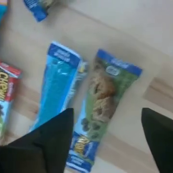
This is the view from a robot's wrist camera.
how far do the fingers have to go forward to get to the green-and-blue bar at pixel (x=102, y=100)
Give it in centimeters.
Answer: 3.3 cm
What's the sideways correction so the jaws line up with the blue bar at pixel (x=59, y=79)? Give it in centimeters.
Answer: 4.3 cm left
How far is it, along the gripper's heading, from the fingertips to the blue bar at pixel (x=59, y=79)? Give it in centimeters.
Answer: 4.6 cm
